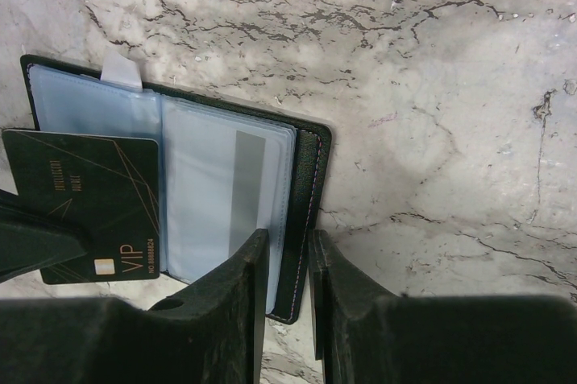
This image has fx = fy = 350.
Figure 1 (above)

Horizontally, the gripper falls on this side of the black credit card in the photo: right
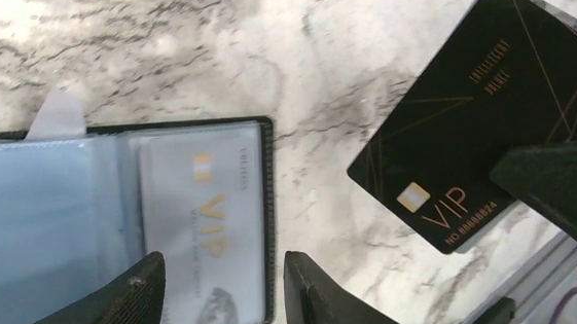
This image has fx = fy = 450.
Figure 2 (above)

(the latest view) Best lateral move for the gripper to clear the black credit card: left.
